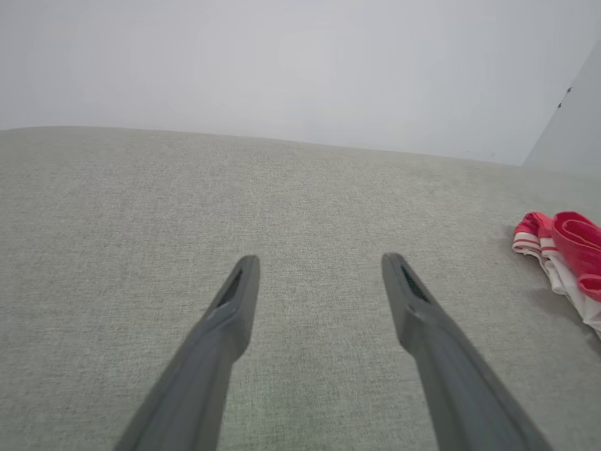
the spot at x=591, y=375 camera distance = 20.2cm
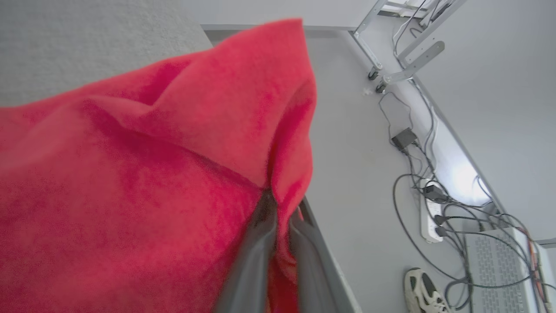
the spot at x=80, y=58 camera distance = 16.0cm
